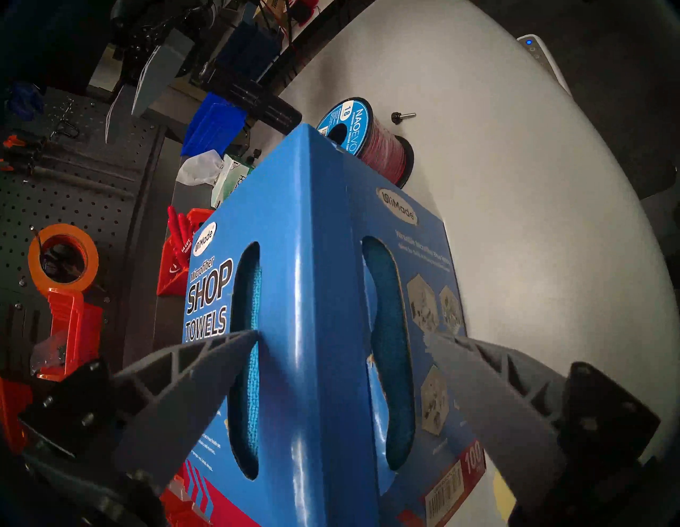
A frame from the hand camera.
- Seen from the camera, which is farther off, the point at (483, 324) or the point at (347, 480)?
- The point at (483, 324).
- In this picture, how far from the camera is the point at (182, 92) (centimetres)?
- 77.1 cm.
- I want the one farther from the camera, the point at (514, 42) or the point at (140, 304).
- The point at (140, 304).
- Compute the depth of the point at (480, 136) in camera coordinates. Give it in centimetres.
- 25.2 cm.
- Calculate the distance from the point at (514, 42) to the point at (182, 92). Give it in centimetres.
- 97.2 cm.
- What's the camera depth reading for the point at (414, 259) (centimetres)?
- 18.4 cm.
